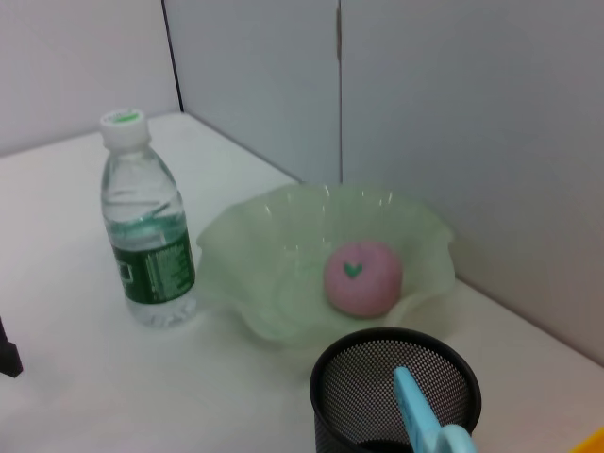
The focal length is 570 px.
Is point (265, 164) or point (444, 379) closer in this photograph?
point (444, 379)

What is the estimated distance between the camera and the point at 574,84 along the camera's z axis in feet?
1.192

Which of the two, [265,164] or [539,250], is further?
[265,164]

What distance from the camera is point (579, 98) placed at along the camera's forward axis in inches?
14.32

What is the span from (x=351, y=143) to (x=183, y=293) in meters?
0.227

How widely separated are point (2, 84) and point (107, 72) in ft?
0.444

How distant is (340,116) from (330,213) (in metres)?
0.100

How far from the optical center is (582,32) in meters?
0.347

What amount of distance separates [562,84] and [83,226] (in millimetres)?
483

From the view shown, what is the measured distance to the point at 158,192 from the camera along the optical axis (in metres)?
0.418

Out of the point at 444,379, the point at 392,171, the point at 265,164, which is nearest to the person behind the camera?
the point at 444,379

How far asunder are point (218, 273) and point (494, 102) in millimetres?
248

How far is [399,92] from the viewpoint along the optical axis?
19.30 inches

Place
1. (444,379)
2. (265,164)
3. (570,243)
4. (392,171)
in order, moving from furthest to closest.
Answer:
(265,164), (392,171), (570,243), (444,379)

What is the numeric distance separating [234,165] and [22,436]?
417mm

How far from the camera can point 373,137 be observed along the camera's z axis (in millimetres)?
540

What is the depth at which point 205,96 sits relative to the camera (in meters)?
0.821

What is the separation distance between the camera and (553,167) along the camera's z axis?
396 mm

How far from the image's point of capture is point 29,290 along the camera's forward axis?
528mm

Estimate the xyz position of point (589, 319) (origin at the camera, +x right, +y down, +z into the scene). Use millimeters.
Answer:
(203, 66, 417)

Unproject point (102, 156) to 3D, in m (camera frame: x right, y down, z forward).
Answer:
(-0.275, -0.096, 0.768)

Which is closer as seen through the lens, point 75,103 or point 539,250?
point 539,250

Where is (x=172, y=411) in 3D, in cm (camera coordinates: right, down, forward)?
(-9.5, 12.9, 40.3)
